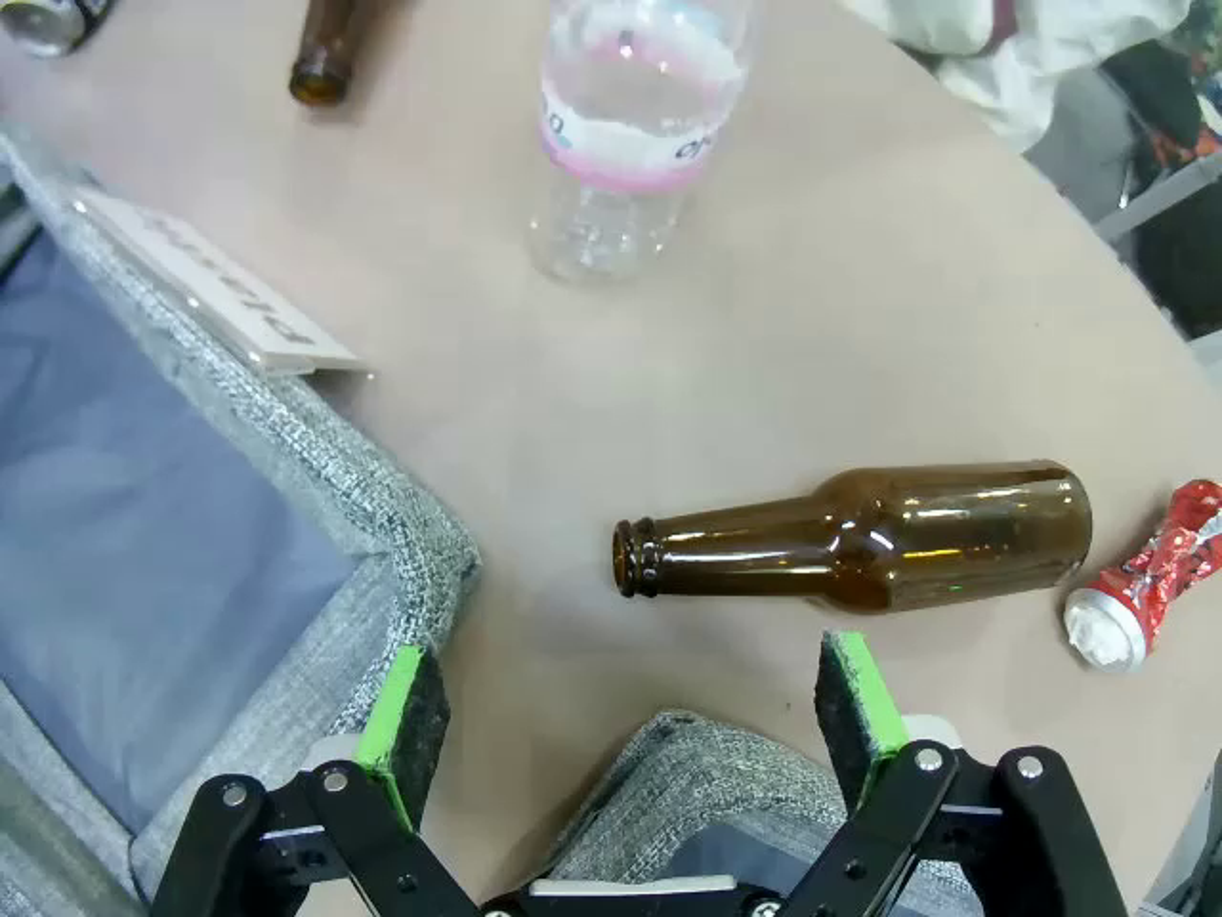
Query: how wide would u say the brown bottle located at (x=888, y=539) is
Report lengths in inches.
Result: 2.0 inches
Query: Camera distance of the crushed red can in inches?
Result: 9.7 inches
Query: Distance of the brown bottle located at (x=888, y=539) from the lens in inches?
Result: 8.9 inches
